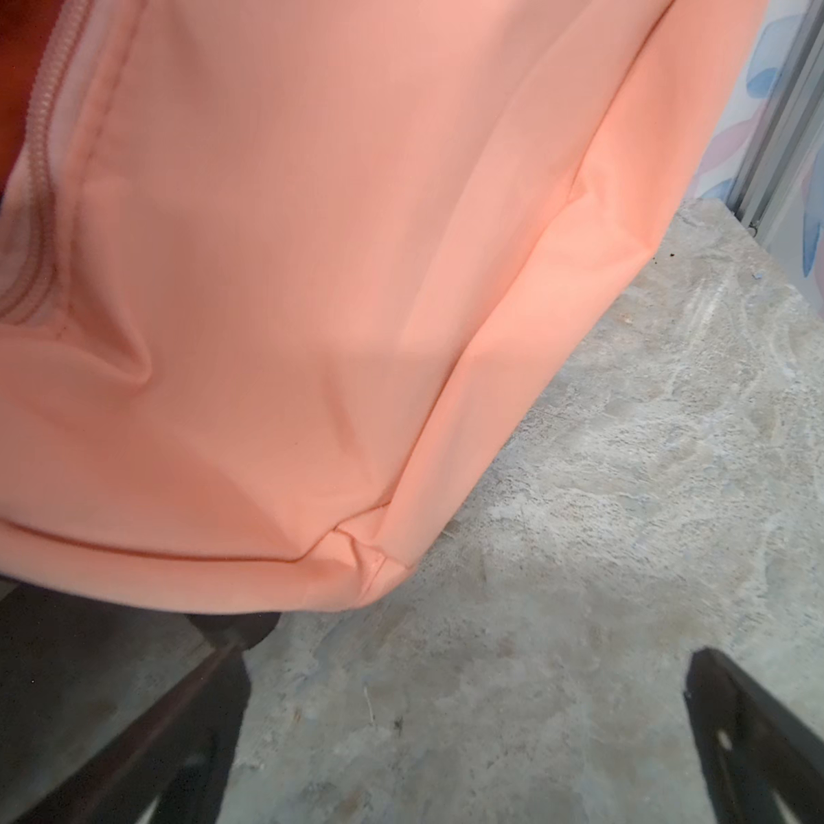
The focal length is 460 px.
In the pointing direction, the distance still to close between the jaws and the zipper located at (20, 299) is 0.037 meters.
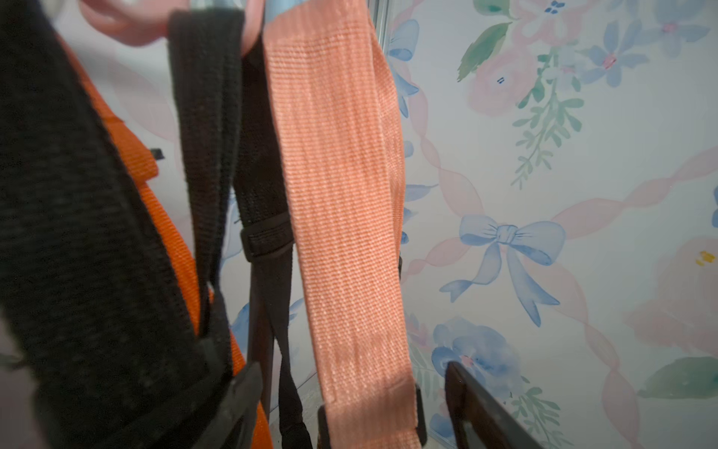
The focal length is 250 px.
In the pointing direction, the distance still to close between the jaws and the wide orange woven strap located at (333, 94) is 0.041 meters.
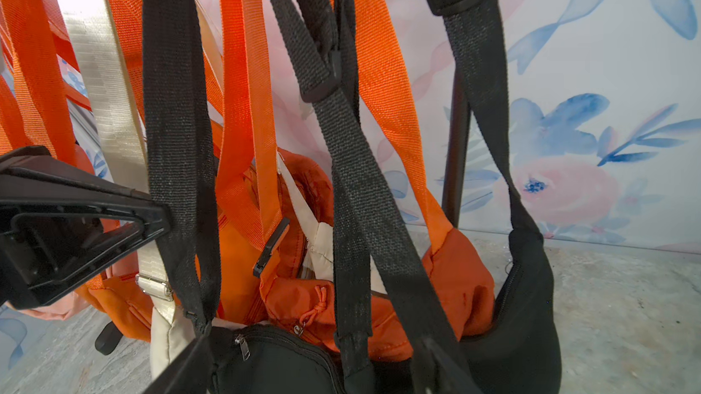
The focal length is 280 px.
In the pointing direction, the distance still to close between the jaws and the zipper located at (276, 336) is 0.158 meters.
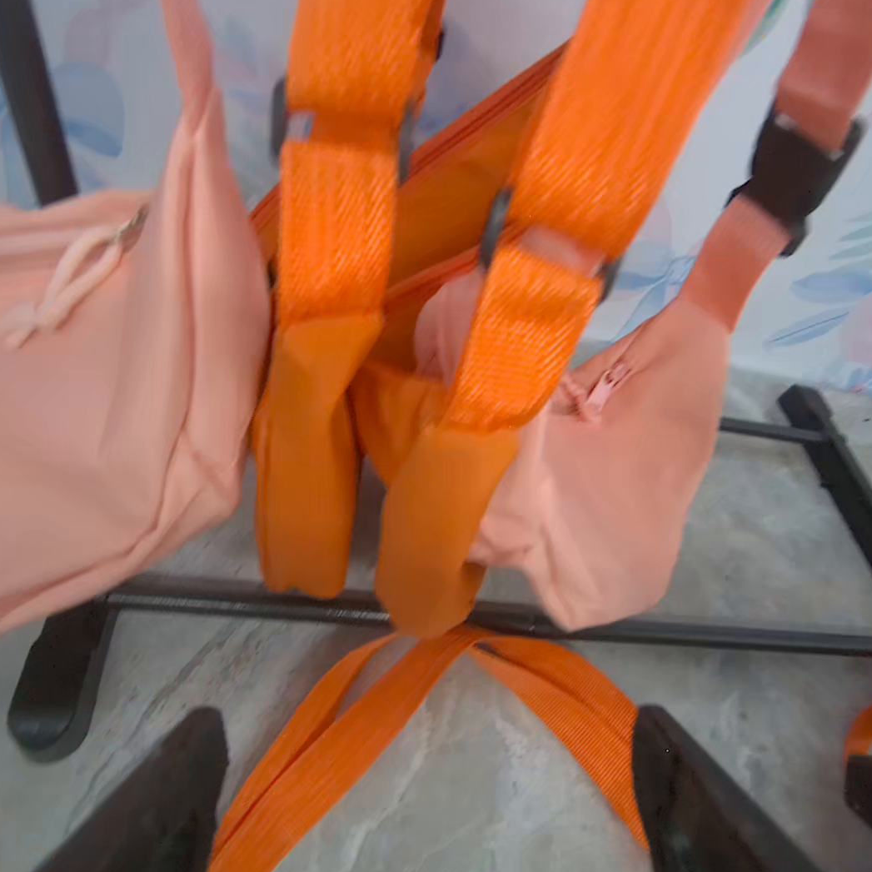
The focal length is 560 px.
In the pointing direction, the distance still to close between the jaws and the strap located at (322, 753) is 0.109 meters.
